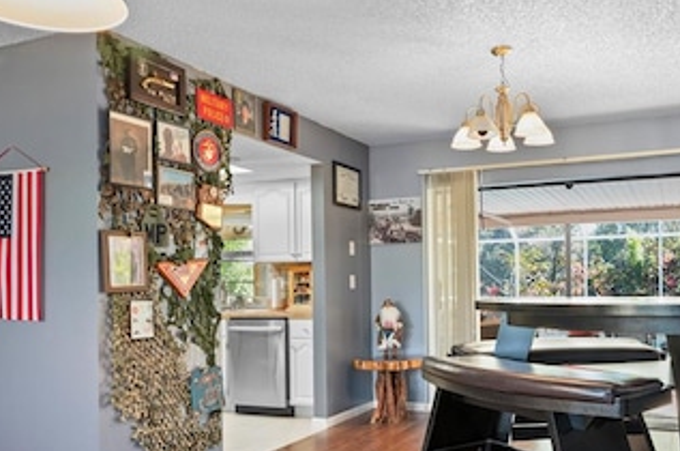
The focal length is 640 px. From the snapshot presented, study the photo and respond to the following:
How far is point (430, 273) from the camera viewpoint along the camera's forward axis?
5.53m

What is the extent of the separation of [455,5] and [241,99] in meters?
1.87

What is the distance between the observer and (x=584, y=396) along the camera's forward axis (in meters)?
2.16

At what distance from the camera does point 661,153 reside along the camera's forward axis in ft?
15.3

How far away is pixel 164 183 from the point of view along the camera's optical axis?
3757mm

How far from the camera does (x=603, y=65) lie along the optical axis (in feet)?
12.3

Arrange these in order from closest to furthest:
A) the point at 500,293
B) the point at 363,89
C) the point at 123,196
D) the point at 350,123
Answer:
the point at 123,196, the point at 363,89, the point at 350,123, the point at 500,293

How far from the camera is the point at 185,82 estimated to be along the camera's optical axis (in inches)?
156

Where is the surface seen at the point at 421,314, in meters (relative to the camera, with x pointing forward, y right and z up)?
(5.54, 0.73, -0.79)

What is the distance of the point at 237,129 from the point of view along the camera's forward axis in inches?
174

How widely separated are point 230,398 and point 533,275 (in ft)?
10.8

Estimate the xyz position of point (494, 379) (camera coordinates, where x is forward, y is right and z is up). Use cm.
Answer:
(249, 63, -62)

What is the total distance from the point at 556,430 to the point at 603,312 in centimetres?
51

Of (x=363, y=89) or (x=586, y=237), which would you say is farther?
(x=586, y=237)

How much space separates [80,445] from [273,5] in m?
2.34

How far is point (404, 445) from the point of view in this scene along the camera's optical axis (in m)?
4.37

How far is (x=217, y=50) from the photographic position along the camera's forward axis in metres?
3.77

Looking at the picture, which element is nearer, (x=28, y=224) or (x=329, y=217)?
(x=28, y=224)

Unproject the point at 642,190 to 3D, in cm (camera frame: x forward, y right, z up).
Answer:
(556, 276, 32)

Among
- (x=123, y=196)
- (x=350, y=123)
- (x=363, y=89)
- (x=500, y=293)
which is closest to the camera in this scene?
(x=123, y=196)

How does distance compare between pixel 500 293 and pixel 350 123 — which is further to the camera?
pixel 500 293

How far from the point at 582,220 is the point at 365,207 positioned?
2257 millimetres

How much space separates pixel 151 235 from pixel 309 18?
4.70ft
